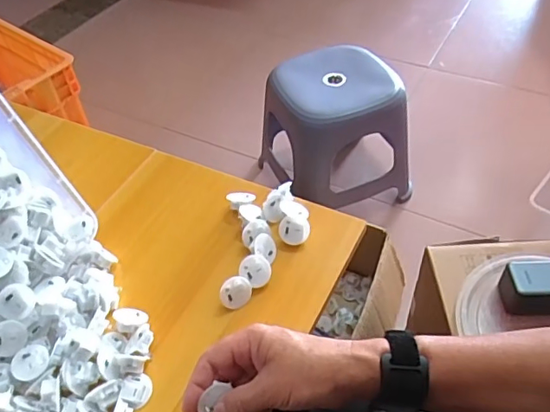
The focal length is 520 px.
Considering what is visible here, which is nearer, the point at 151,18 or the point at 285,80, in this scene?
the point at 285,80

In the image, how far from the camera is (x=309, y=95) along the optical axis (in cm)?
105.9

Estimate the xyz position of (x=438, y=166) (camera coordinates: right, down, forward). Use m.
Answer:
(0.488, -0.118, 1.565)

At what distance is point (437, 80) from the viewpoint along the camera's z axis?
146.2 cm

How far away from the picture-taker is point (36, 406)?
44.4 cm

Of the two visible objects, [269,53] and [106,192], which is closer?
[106,192]

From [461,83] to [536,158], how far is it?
33.0cm

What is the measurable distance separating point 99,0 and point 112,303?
171.6 centimetres

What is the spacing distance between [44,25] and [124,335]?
5.471 ft

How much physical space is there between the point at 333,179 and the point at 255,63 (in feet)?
2.091

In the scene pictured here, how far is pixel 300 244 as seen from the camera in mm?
570

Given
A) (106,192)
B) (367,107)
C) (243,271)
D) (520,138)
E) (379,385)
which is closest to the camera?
(379,385)

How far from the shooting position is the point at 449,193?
1.592 m

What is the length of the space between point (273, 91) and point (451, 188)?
0.759m

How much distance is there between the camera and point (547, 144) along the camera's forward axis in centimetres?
151.3

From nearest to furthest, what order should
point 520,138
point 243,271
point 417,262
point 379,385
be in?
point 379,385 → point 243,271 → point 417,262 → point 520,138

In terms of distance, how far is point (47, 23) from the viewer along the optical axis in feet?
5.997

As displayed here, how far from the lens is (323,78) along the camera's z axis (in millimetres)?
1106

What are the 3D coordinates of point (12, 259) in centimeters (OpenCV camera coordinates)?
(-25.2, 5.1, 49.3)

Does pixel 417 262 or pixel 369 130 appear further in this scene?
pixel 417 262

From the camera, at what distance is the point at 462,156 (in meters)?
1.551

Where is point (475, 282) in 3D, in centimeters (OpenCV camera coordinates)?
(27.9, 10.7, 73.2)

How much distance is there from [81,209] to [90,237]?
0.032m
